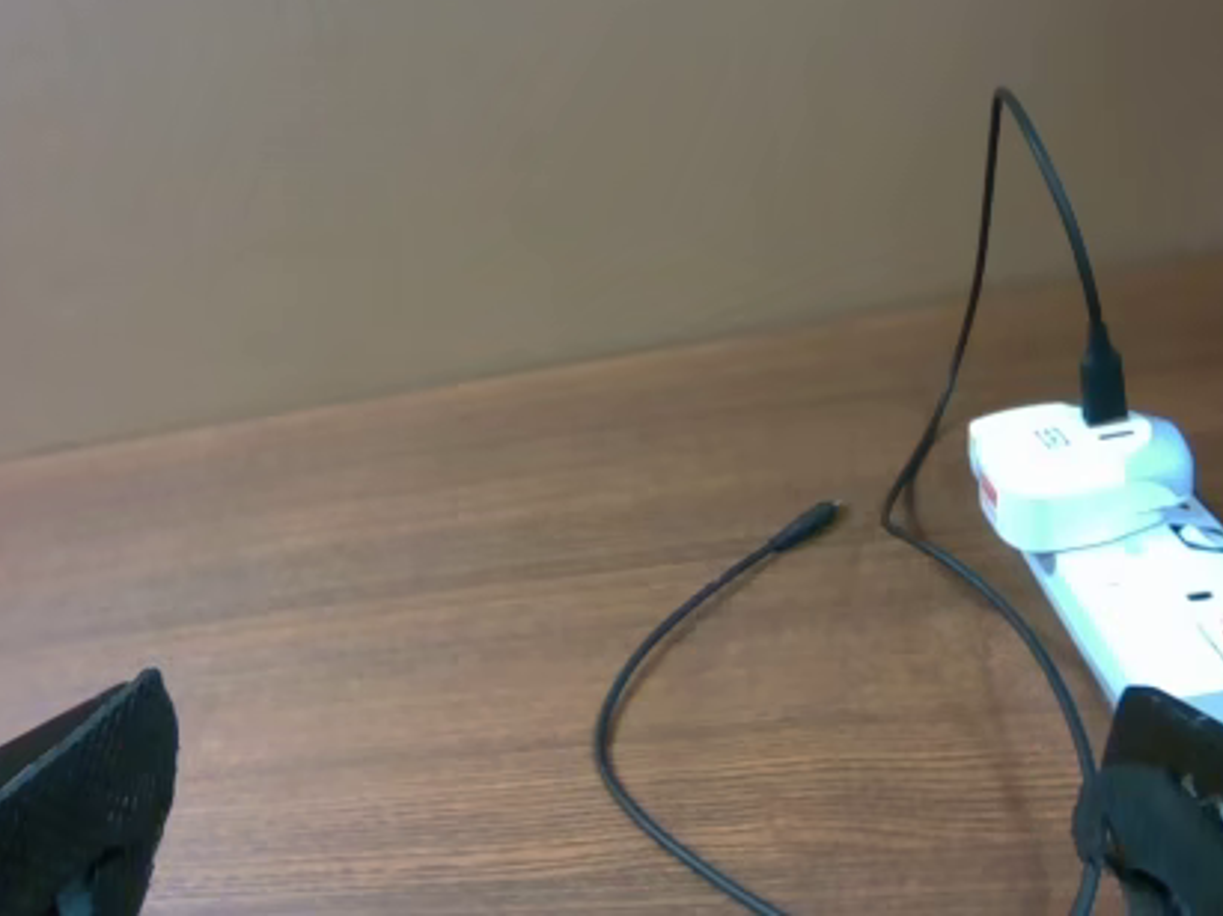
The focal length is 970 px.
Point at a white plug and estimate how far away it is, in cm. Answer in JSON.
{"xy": [1081, 483], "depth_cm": 32.9}
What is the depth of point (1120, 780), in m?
0.09
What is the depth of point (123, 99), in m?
0.59
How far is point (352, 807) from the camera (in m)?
0.34
